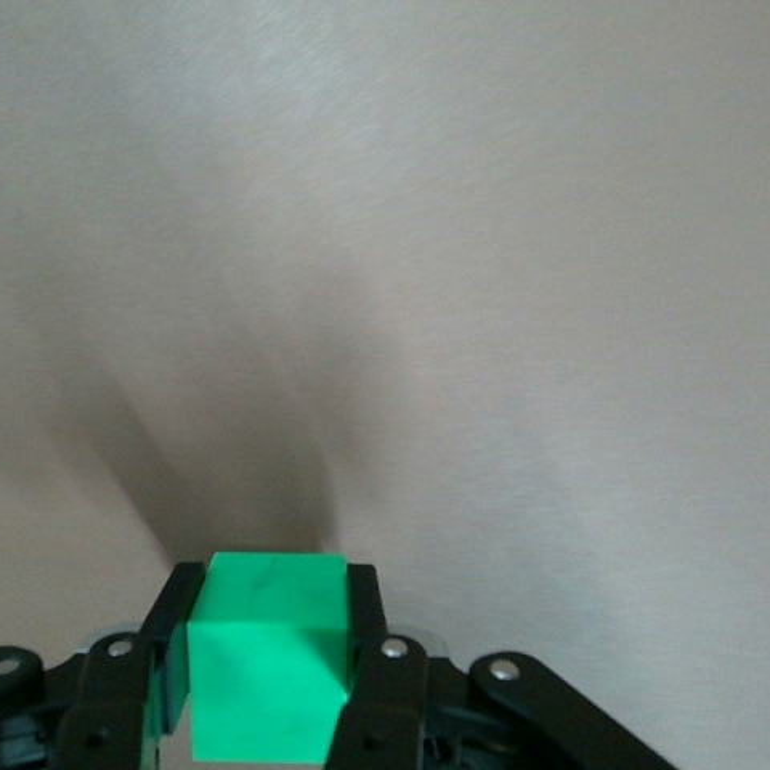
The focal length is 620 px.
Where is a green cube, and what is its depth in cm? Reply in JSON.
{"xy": [267, 629], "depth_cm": 12.0}
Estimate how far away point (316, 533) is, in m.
0.162
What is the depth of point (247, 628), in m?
0.120
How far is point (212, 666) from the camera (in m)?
0.122
